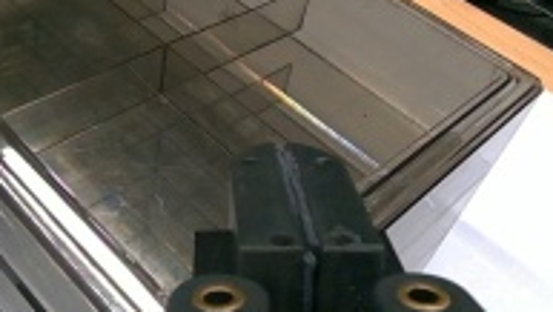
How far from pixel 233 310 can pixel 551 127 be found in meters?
0.307

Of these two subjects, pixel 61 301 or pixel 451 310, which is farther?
pixel 61 301

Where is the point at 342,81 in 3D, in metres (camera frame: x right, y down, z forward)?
(0.022, -0.025, 0.215)

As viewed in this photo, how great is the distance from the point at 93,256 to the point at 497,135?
108mm

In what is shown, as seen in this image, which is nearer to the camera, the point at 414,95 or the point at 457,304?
the point at 457,304

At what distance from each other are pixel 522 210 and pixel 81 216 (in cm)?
23.1

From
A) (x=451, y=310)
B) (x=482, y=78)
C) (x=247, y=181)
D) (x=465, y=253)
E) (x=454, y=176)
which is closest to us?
(x=451, y=310)

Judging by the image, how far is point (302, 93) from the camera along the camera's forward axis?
226mm

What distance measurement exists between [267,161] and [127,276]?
1.16 inches

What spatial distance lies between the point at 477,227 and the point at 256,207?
0.685 ft

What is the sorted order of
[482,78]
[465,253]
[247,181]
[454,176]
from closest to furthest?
[247,181]
[454,176]
[482,78]
[465,253]

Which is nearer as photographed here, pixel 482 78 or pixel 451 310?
pixel 451 310

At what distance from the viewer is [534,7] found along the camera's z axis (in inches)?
73.14

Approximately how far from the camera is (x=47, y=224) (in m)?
0.108

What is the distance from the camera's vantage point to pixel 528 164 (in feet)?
1.021

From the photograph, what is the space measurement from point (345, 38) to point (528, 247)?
0.424 feet

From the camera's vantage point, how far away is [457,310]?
6.9cm

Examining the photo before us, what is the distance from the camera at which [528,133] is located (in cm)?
32.8

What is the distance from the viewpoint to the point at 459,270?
10.05 inches

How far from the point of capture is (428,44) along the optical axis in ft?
0.633

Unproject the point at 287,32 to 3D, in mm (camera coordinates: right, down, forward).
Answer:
(4, -44, 221)

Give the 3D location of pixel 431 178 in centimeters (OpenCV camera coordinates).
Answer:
(3.4, 0.5, 14.0)

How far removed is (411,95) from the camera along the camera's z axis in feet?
0.658
